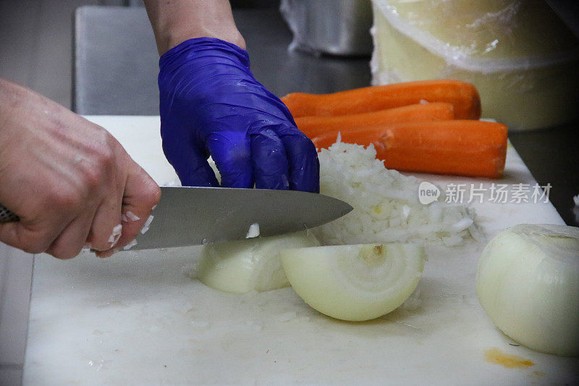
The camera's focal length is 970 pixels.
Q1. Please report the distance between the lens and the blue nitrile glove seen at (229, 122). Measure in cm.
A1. Approx. 68.4 cm

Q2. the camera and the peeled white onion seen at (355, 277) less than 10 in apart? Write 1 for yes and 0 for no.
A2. 0

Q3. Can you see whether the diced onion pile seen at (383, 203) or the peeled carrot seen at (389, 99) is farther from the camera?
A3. The peeled carrot

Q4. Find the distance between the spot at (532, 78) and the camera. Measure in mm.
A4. Approx. 887 mm

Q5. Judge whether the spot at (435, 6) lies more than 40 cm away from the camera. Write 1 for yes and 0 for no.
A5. 1

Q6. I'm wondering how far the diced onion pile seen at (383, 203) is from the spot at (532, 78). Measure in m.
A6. Approx. 0.259 m

